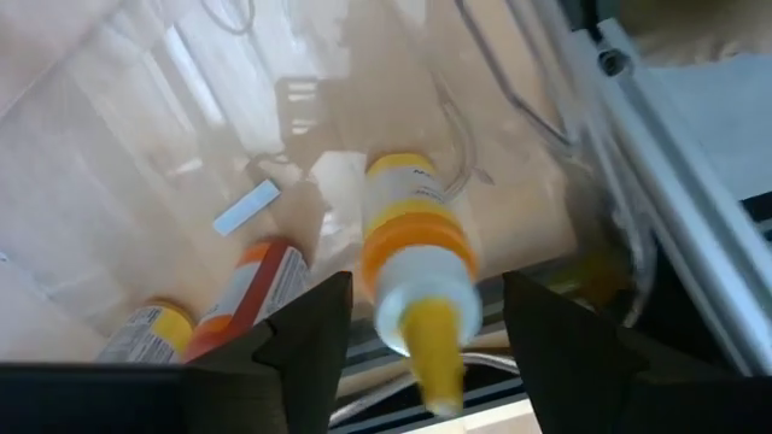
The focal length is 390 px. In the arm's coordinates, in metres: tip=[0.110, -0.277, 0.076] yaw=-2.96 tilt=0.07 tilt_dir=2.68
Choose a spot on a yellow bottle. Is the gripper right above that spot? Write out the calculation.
Yellow bottle: pixel (419, 265)
Going straight down, the gripper lands at: (425, 289)
Offset right in the image ≈ -0.003 m
Offset up in the image ≈ 0.012 m
Image right, in the arm's axes = (cos(yaw), sin(yaw)) = (cos(-2.96), sin(-2.96)) = (-0.984, -0.181)
Image up, in the arm's axes = (-sin(yaw), cos(yaw)) = (0.181, -0.984)
Move = offset right · image right + offset up · image up = -0.003 · (-0.984, -0.181) + 0.012 · (0.181, -0.984) = (0.005, -0.011) m
Goal = tip + move = (0.110, -0.277) + (0.005, -0.011) = (0.115, -0.288) m
Distance to move = √(0.005² + (-0.011)²) = 0.012 m
Lined up (within 0.02 m)? 0.012 < 0.02, so yes
